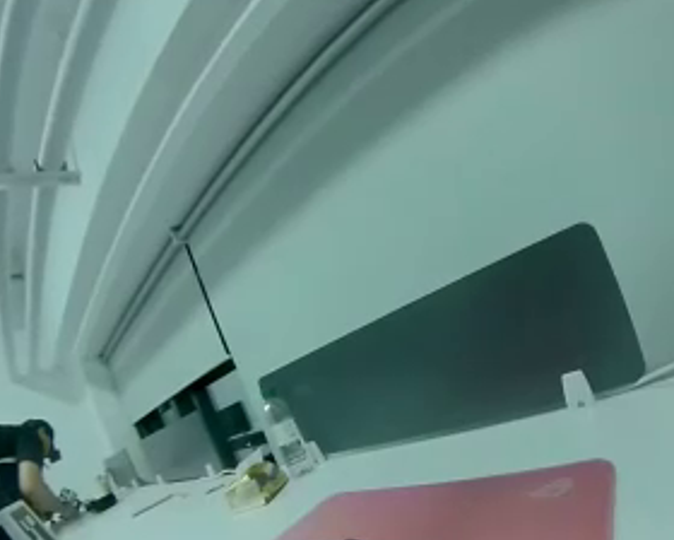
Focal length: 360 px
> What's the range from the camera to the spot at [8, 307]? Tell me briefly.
The depth is 89 in.
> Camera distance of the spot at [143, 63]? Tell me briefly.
Looks like 44 in.
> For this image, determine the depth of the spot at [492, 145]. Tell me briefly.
It's roughly 31 in from the lens.
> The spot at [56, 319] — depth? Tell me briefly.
I'd say 85 in.
